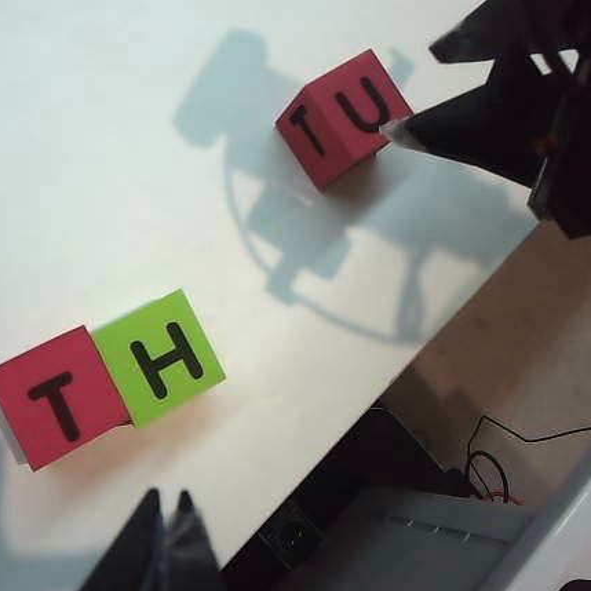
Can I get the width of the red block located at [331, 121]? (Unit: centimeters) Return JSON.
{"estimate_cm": 7.1}
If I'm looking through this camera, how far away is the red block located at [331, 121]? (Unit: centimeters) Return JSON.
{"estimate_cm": 35.0}
